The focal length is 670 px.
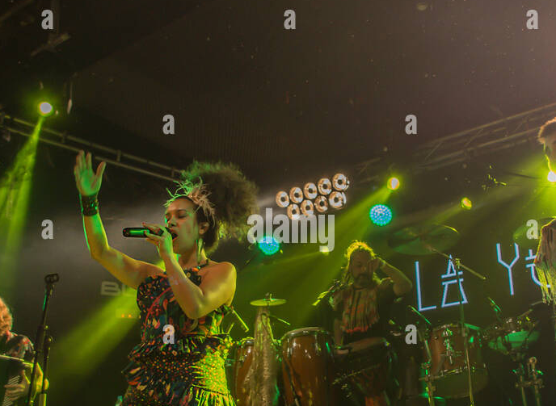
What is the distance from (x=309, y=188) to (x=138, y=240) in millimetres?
2587

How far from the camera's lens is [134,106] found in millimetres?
8473

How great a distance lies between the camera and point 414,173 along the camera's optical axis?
9.03 m

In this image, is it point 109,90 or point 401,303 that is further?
point 109,90

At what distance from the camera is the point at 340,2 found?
21.1 ft

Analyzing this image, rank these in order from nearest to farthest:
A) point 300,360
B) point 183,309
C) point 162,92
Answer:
point 183,309, point 300,360, point 162,92

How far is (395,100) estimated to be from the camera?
8243 mm

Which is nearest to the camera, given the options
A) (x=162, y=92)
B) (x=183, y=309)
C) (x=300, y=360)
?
(x=183, y=309)

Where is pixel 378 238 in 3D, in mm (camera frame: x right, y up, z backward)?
(1487, -532, -9890)

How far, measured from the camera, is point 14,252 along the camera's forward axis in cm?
847

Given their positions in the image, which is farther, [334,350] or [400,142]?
[400,142]

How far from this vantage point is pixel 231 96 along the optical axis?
8.11 meters

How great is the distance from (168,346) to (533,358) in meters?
4.64

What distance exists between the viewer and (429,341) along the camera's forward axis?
673 centimetres

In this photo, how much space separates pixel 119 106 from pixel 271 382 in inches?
160

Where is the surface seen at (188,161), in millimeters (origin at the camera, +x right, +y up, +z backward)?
(-1281, 578, -9802)

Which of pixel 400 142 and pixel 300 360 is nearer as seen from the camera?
pixel 300 360

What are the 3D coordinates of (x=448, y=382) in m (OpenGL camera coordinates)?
(1.69, -1.78, -6.49)

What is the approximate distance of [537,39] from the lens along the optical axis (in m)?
6.89

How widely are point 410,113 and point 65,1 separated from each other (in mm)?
4370

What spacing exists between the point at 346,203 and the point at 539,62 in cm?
344

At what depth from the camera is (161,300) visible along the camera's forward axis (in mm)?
2939

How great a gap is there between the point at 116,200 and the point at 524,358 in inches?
223
